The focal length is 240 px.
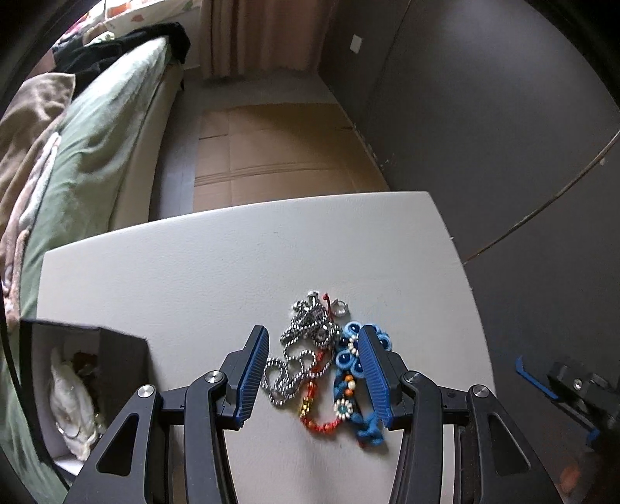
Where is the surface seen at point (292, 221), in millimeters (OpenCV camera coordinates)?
(-16, -40, 192)

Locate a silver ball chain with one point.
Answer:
(294, 368)

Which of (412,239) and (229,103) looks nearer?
(412,239)

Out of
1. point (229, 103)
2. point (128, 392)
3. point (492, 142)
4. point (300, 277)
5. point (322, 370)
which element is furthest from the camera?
point (229, 103)

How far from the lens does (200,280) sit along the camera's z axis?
0.162 metres

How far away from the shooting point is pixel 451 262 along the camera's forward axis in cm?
20.2

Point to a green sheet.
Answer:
[88, 147]

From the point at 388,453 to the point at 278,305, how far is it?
0.474 feet

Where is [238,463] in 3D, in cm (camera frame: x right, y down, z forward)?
(-5.0, 13.4, 11.9)

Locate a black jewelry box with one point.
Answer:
[81,384]

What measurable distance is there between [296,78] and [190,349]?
1.497 meters

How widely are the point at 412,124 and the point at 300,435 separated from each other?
820mm

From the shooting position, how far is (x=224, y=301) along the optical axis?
0.160 meters

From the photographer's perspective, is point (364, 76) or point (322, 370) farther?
point (364, 76)

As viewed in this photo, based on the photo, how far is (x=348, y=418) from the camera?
13.3 cm

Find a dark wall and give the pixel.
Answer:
(484,116)

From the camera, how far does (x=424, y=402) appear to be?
0.062m

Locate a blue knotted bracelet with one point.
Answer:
(353, 382)

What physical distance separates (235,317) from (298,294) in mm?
49

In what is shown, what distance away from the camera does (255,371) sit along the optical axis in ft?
0.294

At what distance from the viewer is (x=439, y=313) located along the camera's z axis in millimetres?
182

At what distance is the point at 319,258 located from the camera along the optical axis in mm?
184

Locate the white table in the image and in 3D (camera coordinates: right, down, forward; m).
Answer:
(232, 264), at (-0.059, -0.004, 0.171)
